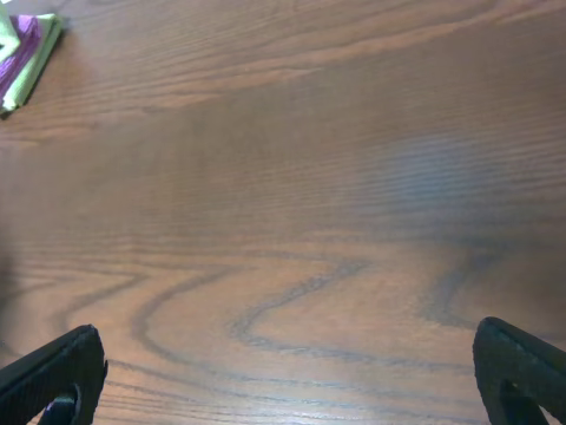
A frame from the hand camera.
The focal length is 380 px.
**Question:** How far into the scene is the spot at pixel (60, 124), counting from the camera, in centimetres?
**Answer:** 47.3 cm

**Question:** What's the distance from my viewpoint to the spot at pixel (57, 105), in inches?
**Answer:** 19.4 in

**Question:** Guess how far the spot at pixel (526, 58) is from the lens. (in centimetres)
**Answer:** 27.2 cm

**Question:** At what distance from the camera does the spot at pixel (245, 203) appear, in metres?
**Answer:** 0.322 m

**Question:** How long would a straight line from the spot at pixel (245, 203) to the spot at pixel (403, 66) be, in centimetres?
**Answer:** 17.1 cm

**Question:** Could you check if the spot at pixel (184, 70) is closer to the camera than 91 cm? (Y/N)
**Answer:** Y

